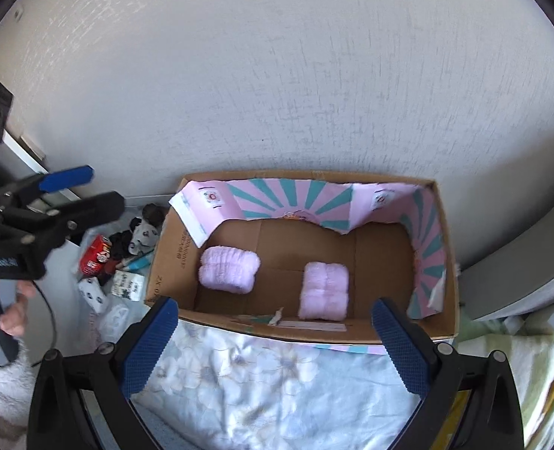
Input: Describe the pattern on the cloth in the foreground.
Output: Pale flowers on light blue
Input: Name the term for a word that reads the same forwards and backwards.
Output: A palindrome
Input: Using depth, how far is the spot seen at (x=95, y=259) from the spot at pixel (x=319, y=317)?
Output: 40.8 centimeters
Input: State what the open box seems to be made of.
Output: It seems to be made of brown cardboard.
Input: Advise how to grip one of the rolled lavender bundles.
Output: Close the jaws gently around its sides so the soft roll isn't crushed or undone.
